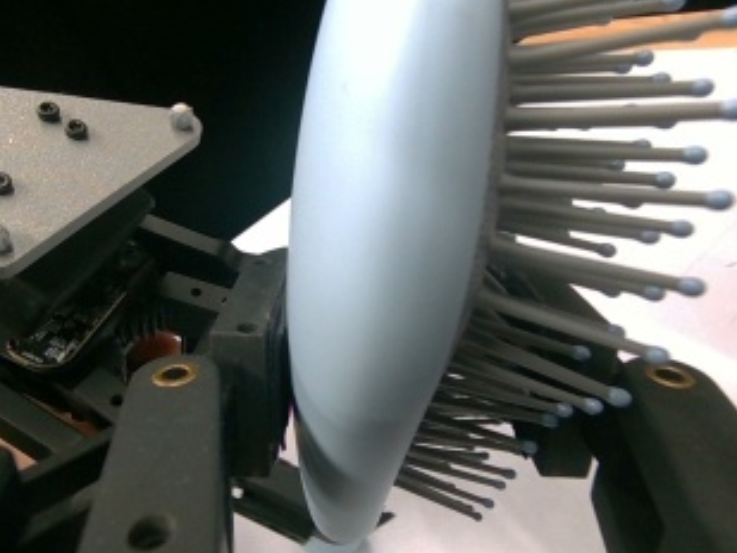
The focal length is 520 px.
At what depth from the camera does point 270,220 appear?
515 millimetres

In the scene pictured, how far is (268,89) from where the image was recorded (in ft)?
3.521

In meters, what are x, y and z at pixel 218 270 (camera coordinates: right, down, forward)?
(-0.052, -0.002, 0.176)

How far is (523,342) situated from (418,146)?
0.125 ft

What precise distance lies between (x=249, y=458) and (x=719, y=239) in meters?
0.267

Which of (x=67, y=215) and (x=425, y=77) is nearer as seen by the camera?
(x=425, y=77)

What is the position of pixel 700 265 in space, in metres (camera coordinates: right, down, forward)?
(0.159, -0.005, 0.253)

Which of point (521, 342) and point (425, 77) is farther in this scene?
point (521, 342)

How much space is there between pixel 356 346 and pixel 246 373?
22 mm

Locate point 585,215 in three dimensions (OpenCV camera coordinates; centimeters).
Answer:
(2.8, -0.8, 6.9)

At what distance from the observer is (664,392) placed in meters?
0.069

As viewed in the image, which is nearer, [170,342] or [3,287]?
[3,287]

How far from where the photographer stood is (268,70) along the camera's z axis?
1060mm

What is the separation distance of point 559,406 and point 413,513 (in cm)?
17.1

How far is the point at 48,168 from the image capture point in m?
0.120

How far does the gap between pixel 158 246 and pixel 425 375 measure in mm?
135

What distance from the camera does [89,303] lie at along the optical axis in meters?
0.150

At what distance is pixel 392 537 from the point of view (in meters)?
0.220

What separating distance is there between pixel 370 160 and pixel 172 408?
0.039m

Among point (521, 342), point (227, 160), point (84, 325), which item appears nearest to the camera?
point (521, 342)

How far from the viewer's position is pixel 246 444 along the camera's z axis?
78 millimetres

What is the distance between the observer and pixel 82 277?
14.5 centimetres

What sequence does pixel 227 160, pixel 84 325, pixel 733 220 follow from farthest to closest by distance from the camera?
pixel 227 160 → pixel 733 220 → pixel 84 325
